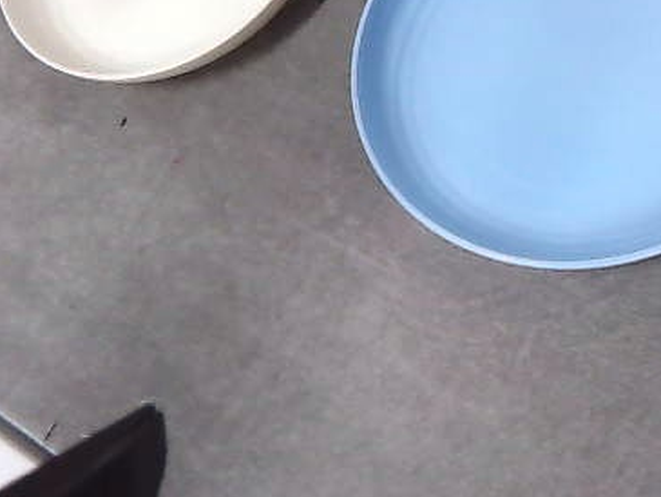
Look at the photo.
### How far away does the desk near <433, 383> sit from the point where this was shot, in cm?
33.6

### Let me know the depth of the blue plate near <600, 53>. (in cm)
34.5

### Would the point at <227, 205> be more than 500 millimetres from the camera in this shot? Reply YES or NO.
NO

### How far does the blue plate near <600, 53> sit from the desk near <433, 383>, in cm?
16.0

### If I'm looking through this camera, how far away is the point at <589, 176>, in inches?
13.0

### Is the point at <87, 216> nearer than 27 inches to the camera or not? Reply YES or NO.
YES

